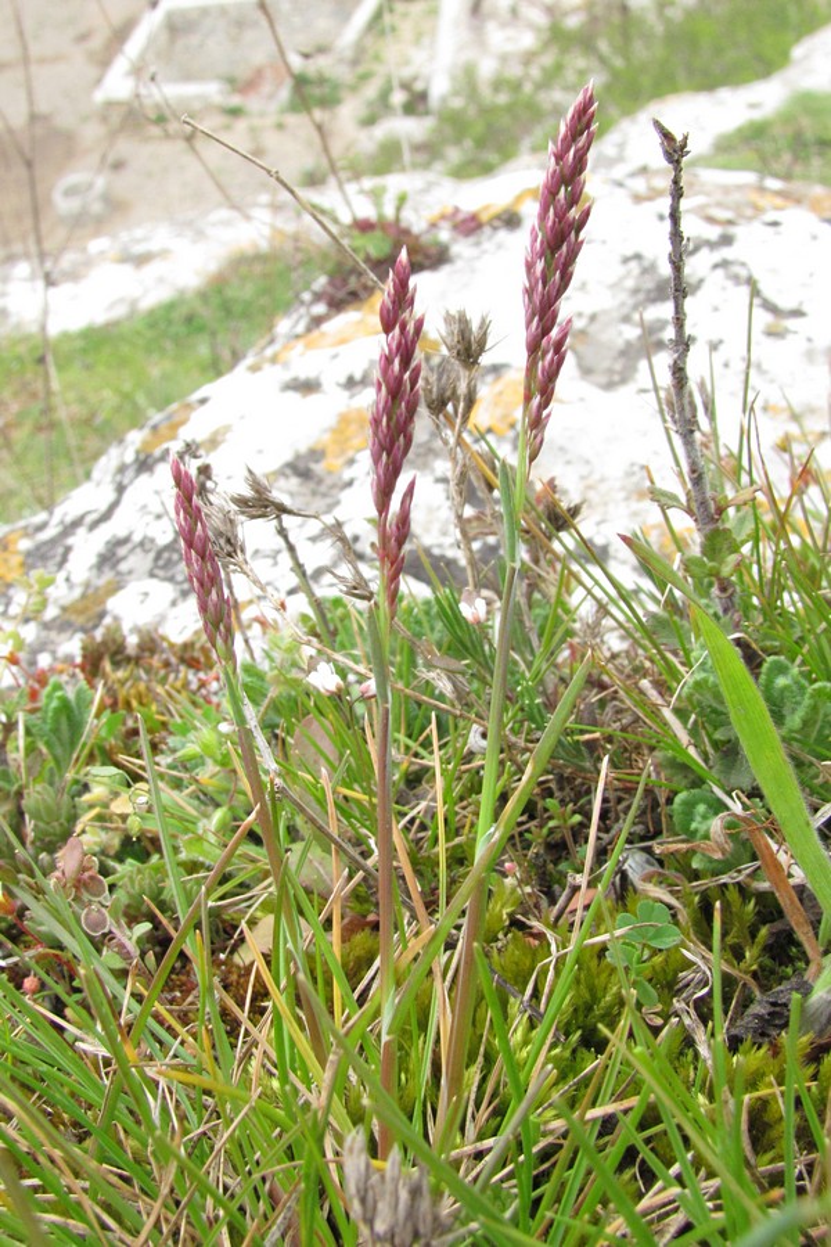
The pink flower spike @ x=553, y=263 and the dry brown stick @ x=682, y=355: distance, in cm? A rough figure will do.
5

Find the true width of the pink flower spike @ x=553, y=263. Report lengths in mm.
6

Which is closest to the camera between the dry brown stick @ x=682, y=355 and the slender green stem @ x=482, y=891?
slender green stem

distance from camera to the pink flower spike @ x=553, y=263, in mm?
162

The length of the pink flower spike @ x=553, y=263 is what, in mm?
47

